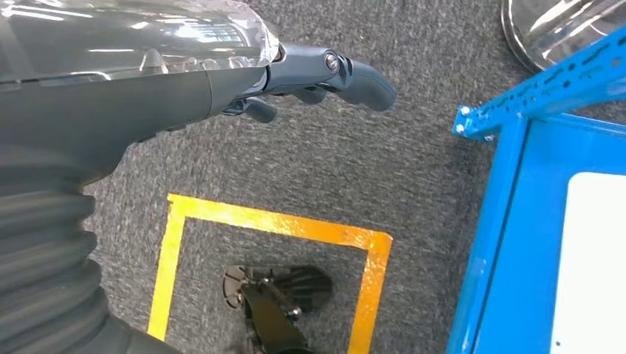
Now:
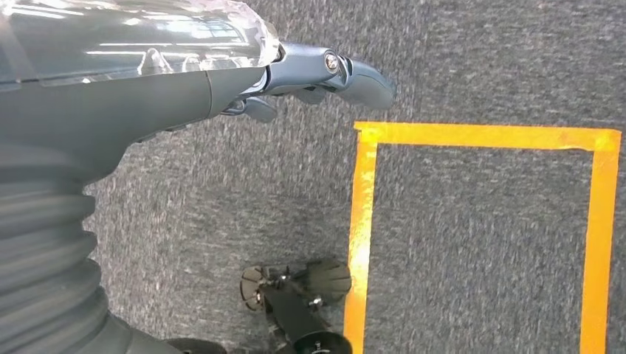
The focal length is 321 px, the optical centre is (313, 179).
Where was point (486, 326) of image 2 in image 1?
out of view
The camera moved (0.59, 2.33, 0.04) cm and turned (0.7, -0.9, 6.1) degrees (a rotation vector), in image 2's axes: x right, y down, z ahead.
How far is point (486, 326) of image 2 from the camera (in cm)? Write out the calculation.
In image 1: out of view, so can't triangulate
Depth by eye ≈ 35.3 cm
